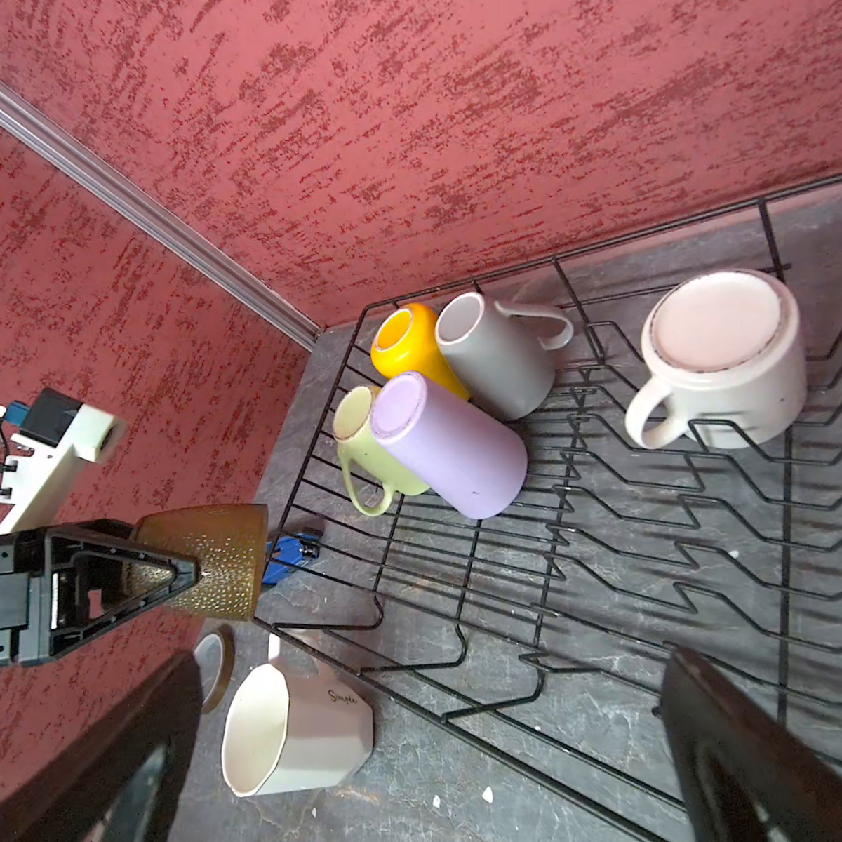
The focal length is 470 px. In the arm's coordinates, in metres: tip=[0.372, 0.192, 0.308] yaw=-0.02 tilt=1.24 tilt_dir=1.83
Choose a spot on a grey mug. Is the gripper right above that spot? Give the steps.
Grey mug: pixel (495, 355)
Spot straight below the gripper: (739, 763)
Error right in the picture ≈ -0.063 m
Error up in the picture ≈ 0.264 m
Picture right, in the arm's axes = (cos(yaw), sin(yaw)) = (cos(-0.02), sin(-0.02)) = (1.000, -0.020)
Picture up, in the arm's axes = (-sin(yaw), cos(yaw)) = (0.020, 1.000)
Move = error right · picture right + error up · picture up = -0.063 · (1.000, -0.020) + 0.264 · (0.020, 1.000) = (-0.058, 0.265) m
New position = tip + move = (0.372, 0.192) + (-0.058, 0.265) = (0.314, 0.457) m
Length of the move = √((-0.058)² + 0.265²) = 0.271 m
Lined up (within 0.02 m)? 0.271 ≥ 0.02, so no
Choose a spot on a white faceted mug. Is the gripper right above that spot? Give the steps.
White faceted mug: pixel (724, 355)
Spot straight below the gripper: (739, 763)
Error right in the picture ≈ 0.081 m, after correcting for the viewing angle (in raw pixels, the point is left of the landing spot)
Error up in the picture ≈ 0.171 m
Picture right, in the arm's axes = (cos(yaw), sin(yaw)) = (cos(-0.02), sin(-0.02)) = (1.000, -0.020)
Picture up, in the arm's axes = (-sin(yaw), cos(yaw)) = (0.020, 1.000)
Move = error right · picture right + error up · picture up = 0.081 · (1.000, -0.020) + 0.171 · (0.020, 1.000) = (0.084, 0.169) m
New position = tip + move = (0.372, 0.192) + (0.084, 0.169) = (0.456, 0.361) m
Length of the move = √(0.084² + 0.169²) = 0.189 m
Lined up (within 0.02 m)? 0.189 ≥ 0.02, so no
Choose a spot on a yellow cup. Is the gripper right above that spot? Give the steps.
Yellow cup: pixel (406, 349)
Spot straight below the gripper: (739, 763)
Error right in the picture ≈ -0.145 m
Error up in the picture ≈ 0.307 m
Picture right, in the arm's axes = (cos(yaw), sin(yaw)) = (cos(-0.02), sin(-0.02)) = (1.000, -0.020)
Picture up, in the arm's axes = (-sin(yaw), cos(yaw)) = (0.020, 1.000)
Move = error right · picture right + error up · picture up = -0.145 · (1.000, -0.020) + 0.307 · (0.020, 1.000) = (-0.139, 0.310) m
New position = tip + move = (0.372, 0.192) + (-0.139, 0.310) = (0.233, 0.502) m
Length of the move = √((-0.139)² + 0.310²) = 0.340 m
Lined up (within 0.02 m)? 0.340 ≥ 0.02, so no
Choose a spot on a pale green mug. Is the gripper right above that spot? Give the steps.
Pale green mug: pixel (359, 448)
Spot straight below the gripper: (739, 763)
Error right in the picture ≈ -0.207 m
Error up in the picture ≈ 0.230 m
Picture right, in the arm's axes = (cos(yaw), sin(yaw)) = (cos(-0.02), sin(-0.02)) = (1.000, -0.020)
Picture up, in the arm's axes = (-sin(yaw), cos(yaw)) = (0.020, 1.000)
Move = error right · picture right + error up · picture up = -0.207 · (1.000, -0.020) + 0.230 · (0.020, 1.000) = (-0.202, 0.234) m
New position = tip + move = (0.372, 0.192) + (-0.202, 0.234) = (0.170, 0.426) m
Length of the move = √((-0.202)² + 0.234²) = 0.309 m
Lined up (within 0.02 m)? 0.309 ≥ 0.02, so no
